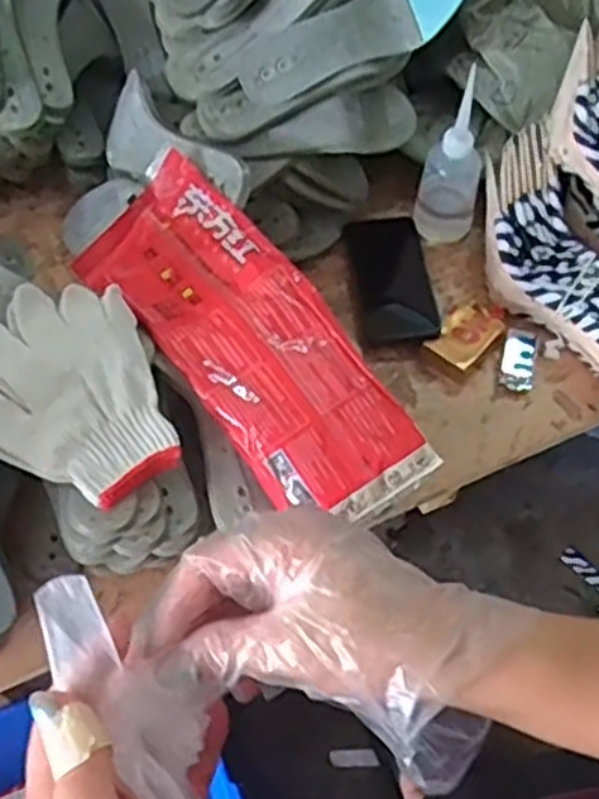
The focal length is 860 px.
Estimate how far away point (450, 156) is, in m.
0.853
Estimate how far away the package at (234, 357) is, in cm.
74.2
